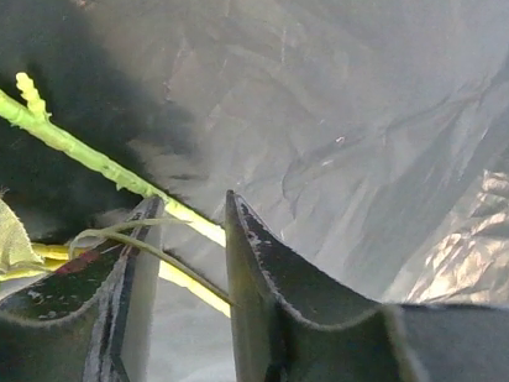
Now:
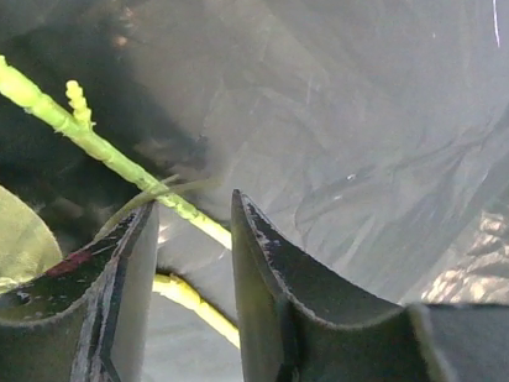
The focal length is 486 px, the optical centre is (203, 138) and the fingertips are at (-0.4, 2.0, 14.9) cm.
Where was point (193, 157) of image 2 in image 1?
[159, 123]
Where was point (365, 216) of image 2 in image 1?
[357, 181]
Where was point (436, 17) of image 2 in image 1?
out of view
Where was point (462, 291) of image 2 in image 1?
[468, 254]
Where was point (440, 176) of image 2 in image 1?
[436, 135]
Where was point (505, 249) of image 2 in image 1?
out of view
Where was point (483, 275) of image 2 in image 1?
[489, 236]
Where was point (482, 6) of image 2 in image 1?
out of view
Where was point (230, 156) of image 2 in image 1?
[202, 121]
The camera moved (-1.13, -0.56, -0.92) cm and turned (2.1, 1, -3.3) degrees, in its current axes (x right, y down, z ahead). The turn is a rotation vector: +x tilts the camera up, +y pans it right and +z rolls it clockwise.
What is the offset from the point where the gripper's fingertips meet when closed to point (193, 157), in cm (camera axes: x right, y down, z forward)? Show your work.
Match in image 1: (159, 123)
Lens distortion: small
Without the rotation = (159, 123) rotated by (-2.1, -1, 3.3) degrees = (151, 138)
Parallax in x = 151 - 193 = -42 px
Pixels from centre = 151 - 203 = -52 px
Depth = (focal length * move right - pixels from centre * move ahead) / parallax = (486 * (-1.13) - (-52) * (-0.92)) / (-42) = (-549.18 - 47.84) / (-42) = -597.02 / (-42) = 14.2 cm
Right of the camera = (x - centre x) * depth / focal length = (193 - 203) * 14.2 / 486 = -0.3 cm
Down from the camera = (y - centre y) * depth / focal length = (157 - 138) * 14.2 / 486 = 0.6 cm
From the fingertips = (right, down, depth) - fingertips = (-0.3, 0.6, 14.2) - (-0.4, 2.0, 14.9) = (0.1, -1.4, -0.7) cm
If I closed now, would that point be between the fingertips? maybe
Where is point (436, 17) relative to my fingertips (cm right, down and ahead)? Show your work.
Match in image 1: out of view, so can't triangulate
Depth by eye: about 17.5 cm
Right of the camera = (x - centre x) * depth / focal length = (436 - 203) * 17.5 / 486 = 8.4 cm
Down from the camera = (y - centre y) * depth / focal length = (17 - 138) * 17.5 / 486 = -4.4 cm
From the fingertips = (right, down, depth) - fingertips = (8.4, -4.4, 17.5) - (-0.4, 2.0, 14.9) = (8.8, -6.4, 2.6) cm
If I closed now, would that point be between the fingertips? no
